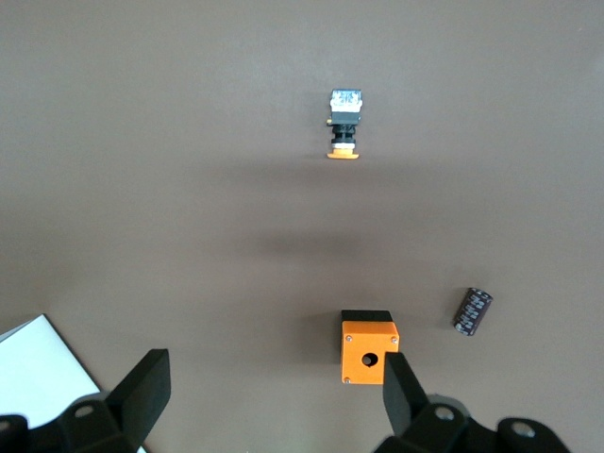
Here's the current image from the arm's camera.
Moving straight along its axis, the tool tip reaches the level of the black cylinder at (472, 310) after 325 millimeters.
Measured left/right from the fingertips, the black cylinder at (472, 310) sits 245 millimeters right.
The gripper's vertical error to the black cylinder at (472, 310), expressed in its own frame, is 93 millimeters down.
